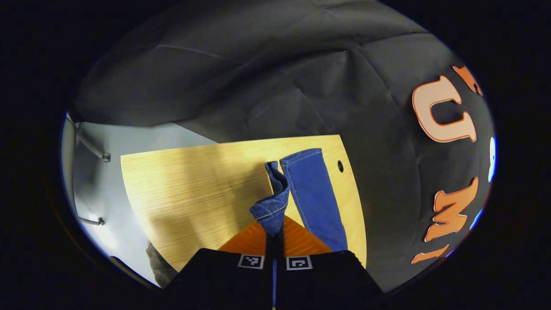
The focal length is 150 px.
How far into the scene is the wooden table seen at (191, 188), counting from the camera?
16.6 cm

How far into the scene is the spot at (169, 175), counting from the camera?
14.9 cm

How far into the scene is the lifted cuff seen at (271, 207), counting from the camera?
12.8 cm

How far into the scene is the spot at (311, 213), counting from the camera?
32.3 cm

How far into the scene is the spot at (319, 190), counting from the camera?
37.6 cm

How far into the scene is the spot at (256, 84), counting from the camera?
58.2 cm

